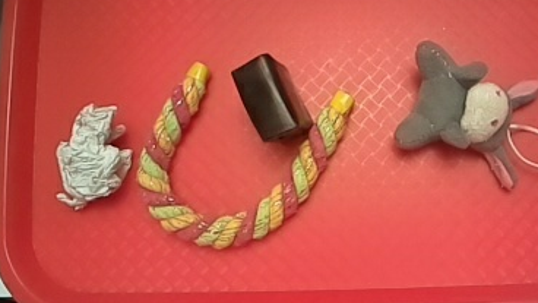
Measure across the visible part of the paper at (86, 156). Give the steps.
Real size ≈ 4.4 cm
Edges: (57, 158), (132, 155)
Size in pixels = sqrt((132 - 57)^2 + (158 - 155)^2) = 75 px
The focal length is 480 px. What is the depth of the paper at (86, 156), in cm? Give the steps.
Depth = focal length * real size / size in pixels = 480 * 4.4 / 75 = 28.2 cm
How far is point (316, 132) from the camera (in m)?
0.291
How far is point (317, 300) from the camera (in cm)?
28.2
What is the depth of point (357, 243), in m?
0.293
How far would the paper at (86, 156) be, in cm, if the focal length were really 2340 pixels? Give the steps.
Depth = focal length * real size / size in pixels = 2340 * 4.4 / 75 = 137.3 cm
